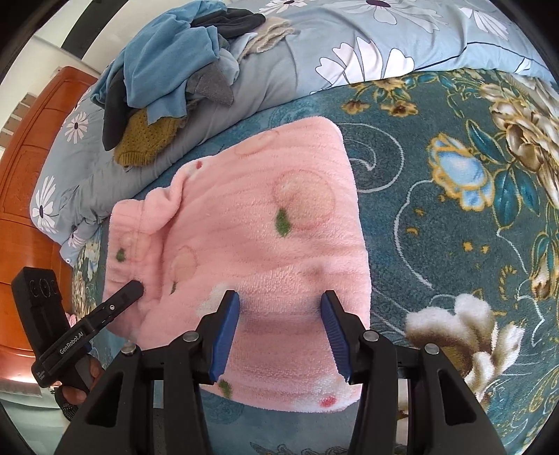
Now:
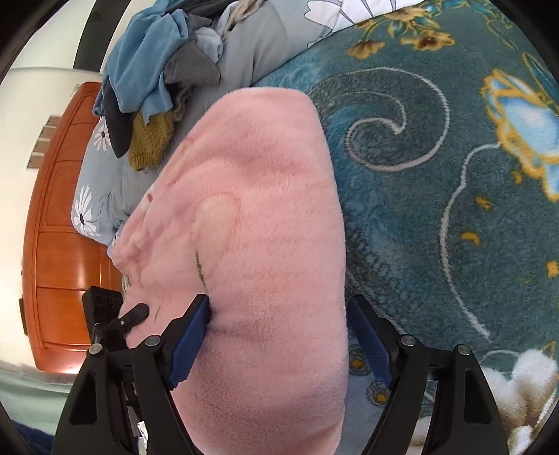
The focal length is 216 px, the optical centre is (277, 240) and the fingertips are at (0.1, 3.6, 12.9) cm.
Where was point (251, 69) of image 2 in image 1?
[262, 99]
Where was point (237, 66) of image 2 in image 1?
[250, 93]
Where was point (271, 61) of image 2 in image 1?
[280, 97]
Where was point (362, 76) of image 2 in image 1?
[350, 128]
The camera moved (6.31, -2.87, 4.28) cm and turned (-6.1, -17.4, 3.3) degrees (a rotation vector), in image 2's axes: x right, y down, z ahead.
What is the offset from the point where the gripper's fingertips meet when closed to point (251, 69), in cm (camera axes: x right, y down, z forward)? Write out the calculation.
Match in image 1: (262, 99)
Lens distortion: significant, but it mostly cancels in the depth
Without the rotation = (262, 99) rotated by (6.1, 17.4, -3.3) degrees = (320, 59)
Parallax in x = 320 - 251 = 69 px
Pixels from centre = 320 - 277 = 43 px
Depth = (focal length × move right - pixels from centre × move ahead) / parallax = (216 × 6.31 - 43 × 4.28) / 69 = (1362.96 - 184.04) / 69 = 1178.92 / 69 = 17.1 cm
Right of the camera ≈ -2.7 cm
Down from the camera ≈ -17.9 cm
From the fingertips = (right, down, depth) - fingertips = (-2.7, -17.9, 17.1) - (0.1, 3.6, 12.9) = (-2.8, -21.5, 4.2) cm
Between the fingers? no
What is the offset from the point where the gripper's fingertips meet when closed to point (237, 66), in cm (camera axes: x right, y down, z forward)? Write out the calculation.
Match in image 1: (250, 93)
Lens distortion: significant, but it mostly cancels in the depth
Without the rotation = (250, 93) rotated by (6.1, 17.4, -3.3) degrees = (307, 56)
Parallax in x = 307 - 237 = 70 px
Pixels from centre = 307 - 277 = 30 px
Depth = (focal length × move right - pixels from centre × move ahead) / parallax = (216 × 6.31 - 30 × 4.28) / 70 = (1362.96 - 128.4) / 70 = 1234.56 / 70 = 17.6 cm
Right of the camera ≈ -4.5 cm
Down from the camera ≈ -19.2 cm
From the fingertips = (right, down, depth) - fingertips = (-4.5, -19.2, 17.6) - (0.1, 3.6, 12.9) = (-4.6, -22.8, 4.7) cm
Between the fingers? no
